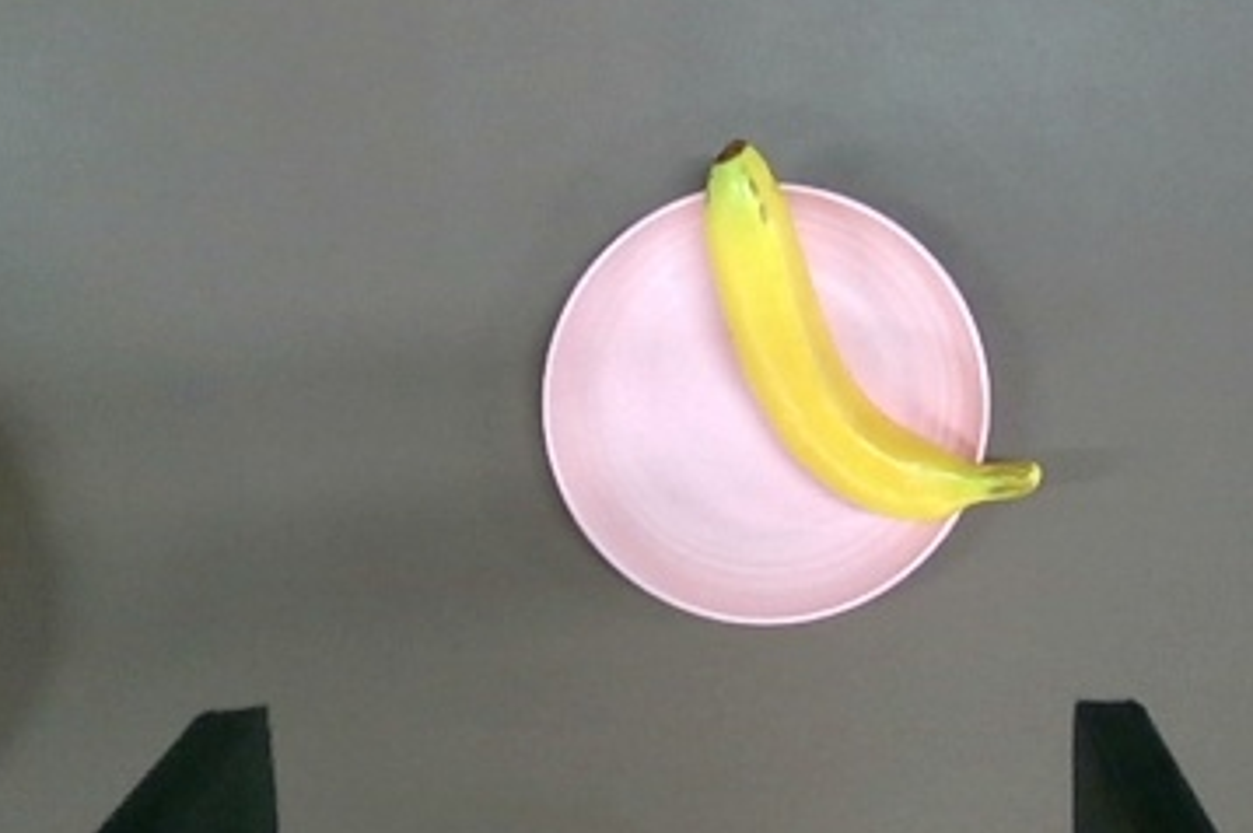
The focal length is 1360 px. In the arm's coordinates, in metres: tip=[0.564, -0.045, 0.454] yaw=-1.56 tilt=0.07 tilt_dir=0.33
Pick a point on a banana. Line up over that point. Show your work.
Banana: pixel (820, 372)
Going straight down, the gripper lands at: (752, 328)
Error right in the image ≈ 0.030 m
Error up in the image ≈ -0.019 m
Image right, in the arm's axes = (cos(yaw), sin(yaw)) = (cos(-1.56), sin(-1.56)) = (0.011, -1.000)
Image up, in the arm's axes = (-sin(yaw), cos(yaw)) = (1.000, 0.011)
Move = error right · image right + error up · image up = 0.030 · (0.011, -1.000) + (-0.019) · (1.000, 0.011) = (-0.019, -0.030) m
Target = tip + move = (0.564, -0.045) + (-0.019, -0.030) = (0.545, -0.075) m
Length of the move = √((-0.019)² + (-0.030)²) = 0.036 m
Lined up before the move (within 0.02 m)? 0.036 ≥ 0.02, so no
